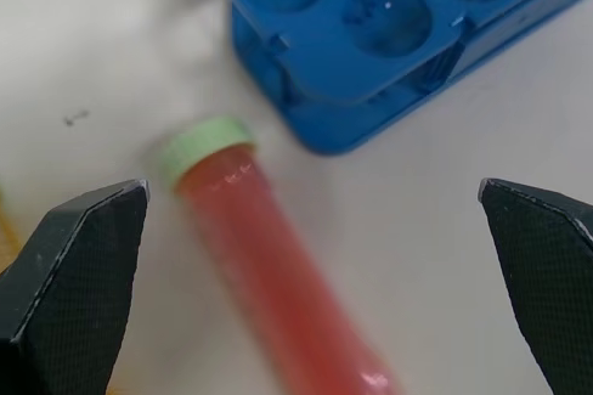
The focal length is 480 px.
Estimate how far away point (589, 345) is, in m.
0.067
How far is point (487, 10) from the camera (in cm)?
15.0
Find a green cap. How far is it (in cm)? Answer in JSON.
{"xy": [218, 134], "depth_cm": 15.8}
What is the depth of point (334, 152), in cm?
17.7
